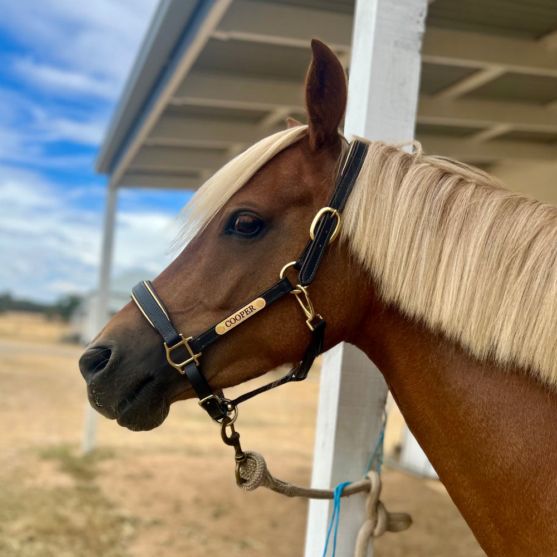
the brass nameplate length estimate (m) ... 0.1
